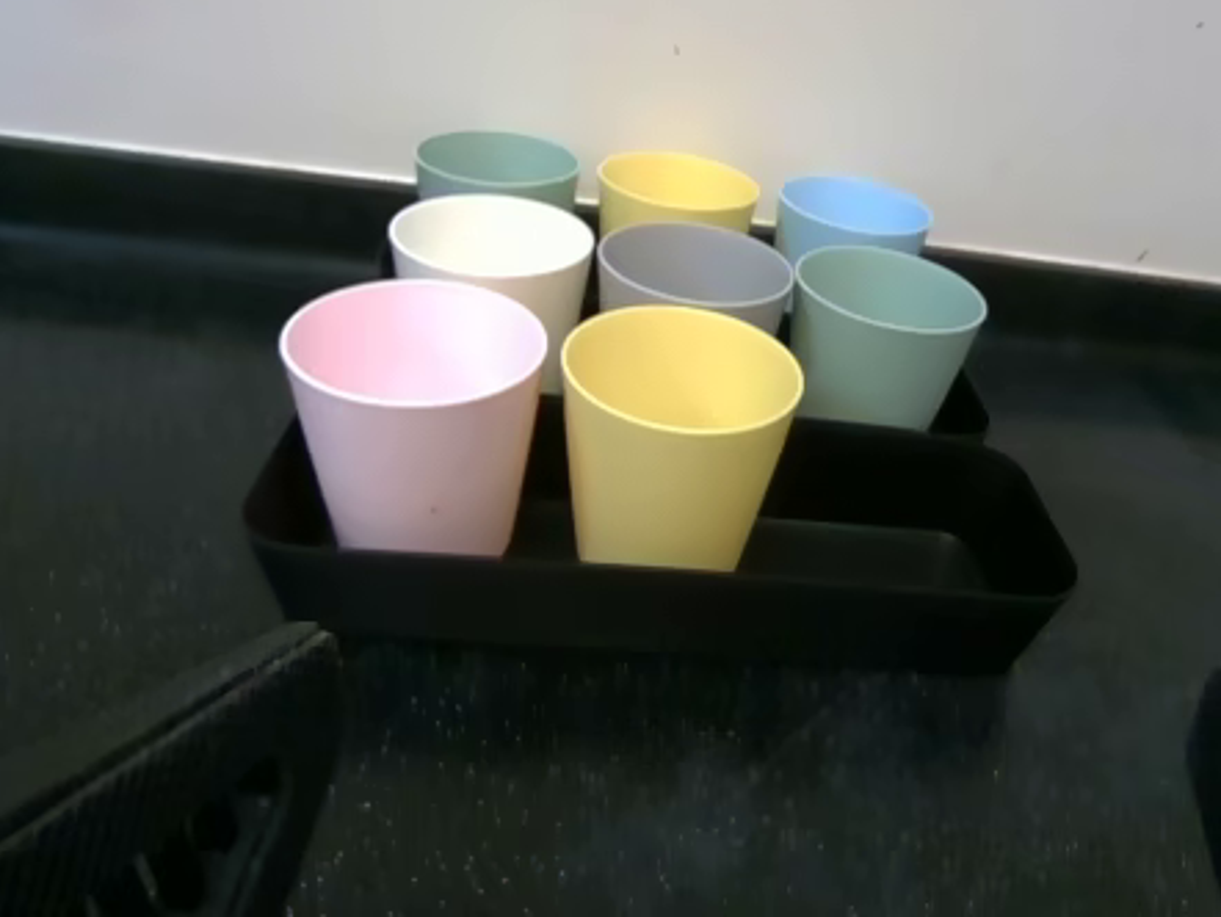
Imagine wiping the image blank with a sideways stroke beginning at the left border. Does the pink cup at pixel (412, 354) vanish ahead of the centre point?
Yes.
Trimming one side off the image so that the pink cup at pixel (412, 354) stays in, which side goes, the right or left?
Right.
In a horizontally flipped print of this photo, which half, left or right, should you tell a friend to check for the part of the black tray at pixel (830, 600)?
Left.
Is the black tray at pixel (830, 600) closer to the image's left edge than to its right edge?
No.
